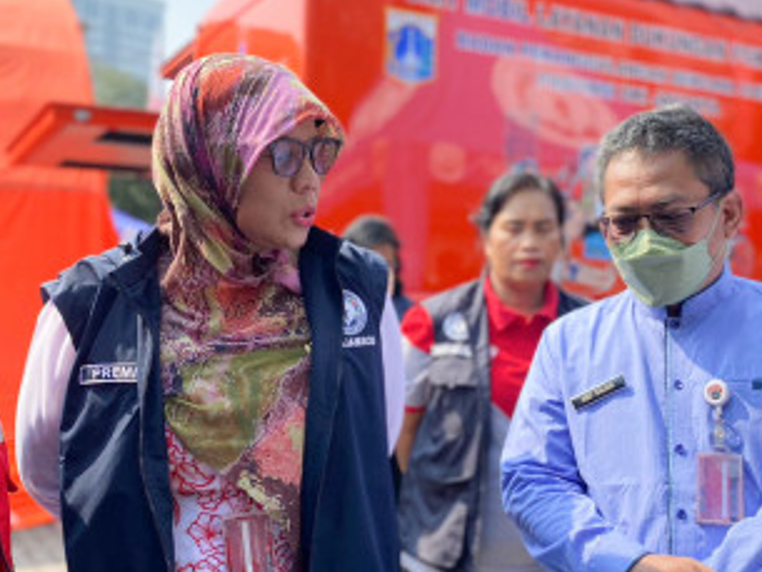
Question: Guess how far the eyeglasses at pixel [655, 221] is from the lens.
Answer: 1.59m

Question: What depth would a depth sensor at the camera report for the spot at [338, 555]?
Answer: 1.43m

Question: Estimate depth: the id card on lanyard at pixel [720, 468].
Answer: 1.53m

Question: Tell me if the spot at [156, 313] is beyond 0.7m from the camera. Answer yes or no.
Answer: Yes

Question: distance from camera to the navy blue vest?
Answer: 1.40m

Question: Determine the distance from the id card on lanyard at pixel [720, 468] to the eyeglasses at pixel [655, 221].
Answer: 0.28m

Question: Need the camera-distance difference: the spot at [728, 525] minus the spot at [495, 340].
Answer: -0.78m

